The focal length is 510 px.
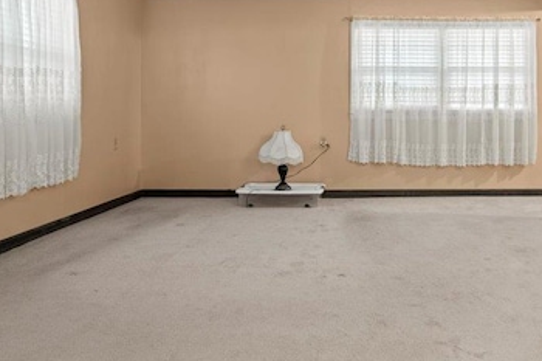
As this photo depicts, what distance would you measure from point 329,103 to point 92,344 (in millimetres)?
4003

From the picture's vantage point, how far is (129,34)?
18.9 feet

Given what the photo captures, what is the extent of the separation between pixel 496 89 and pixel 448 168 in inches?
41.7

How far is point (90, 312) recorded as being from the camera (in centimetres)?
272

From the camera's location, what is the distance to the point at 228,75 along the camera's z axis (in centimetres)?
592

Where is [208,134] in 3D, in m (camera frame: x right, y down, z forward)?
(-0.69, -0.56, 6.04)

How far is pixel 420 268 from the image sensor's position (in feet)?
10.2

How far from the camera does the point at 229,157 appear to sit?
6014mm

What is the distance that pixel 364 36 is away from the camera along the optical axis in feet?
18.2

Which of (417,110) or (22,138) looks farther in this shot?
(417,110)

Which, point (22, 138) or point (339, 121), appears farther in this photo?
point (339, 121)

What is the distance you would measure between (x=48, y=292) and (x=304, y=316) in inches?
57.0

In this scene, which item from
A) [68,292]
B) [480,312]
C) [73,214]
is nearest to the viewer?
[480,312]

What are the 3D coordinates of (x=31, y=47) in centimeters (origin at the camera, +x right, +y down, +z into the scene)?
(-174, -101, 404)

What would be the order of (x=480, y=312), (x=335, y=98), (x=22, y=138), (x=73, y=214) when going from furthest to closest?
1. (x=335, y=98)
2. (x=73, y=214)
3. (x=22, y=138)
4. (x=480, y=312)

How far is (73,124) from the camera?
4.70 m

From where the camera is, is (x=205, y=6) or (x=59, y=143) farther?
(x=205, y=6)

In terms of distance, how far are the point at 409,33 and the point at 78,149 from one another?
358 centimetres

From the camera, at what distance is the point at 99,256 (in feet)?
12.3

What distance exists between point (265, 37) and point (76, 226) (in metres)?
2.75

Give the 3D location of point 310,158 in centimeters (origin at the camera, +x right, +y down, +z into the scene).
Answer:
(47, -26, 586)

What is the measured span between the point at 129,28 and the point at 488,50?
13.2ft

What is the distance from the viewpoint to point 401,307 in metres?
2.52
